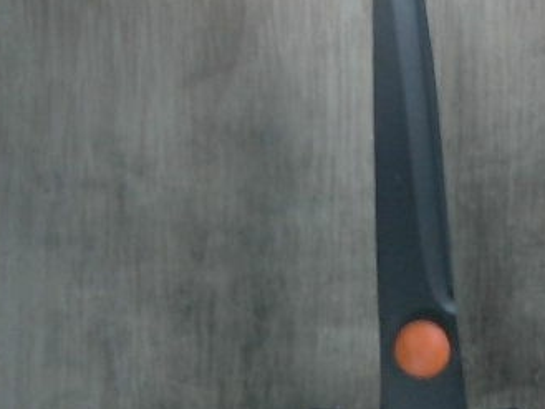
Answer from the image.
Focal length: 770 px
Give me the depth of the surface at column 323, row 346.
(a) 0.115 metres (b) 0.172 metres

b

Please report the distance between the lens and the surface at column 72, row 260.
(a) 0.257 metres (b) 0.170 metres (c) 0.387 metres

b

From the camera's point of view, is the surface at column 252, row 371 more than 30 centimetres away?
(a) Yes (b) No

b

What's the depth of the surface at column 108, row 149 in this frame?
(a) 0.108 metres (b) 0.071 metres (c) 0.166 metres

c

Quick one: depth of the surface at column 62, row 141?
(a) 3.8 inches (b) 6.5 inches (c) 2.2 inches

b

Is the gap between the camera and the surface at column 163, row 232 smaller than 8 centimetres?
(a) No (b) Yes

a

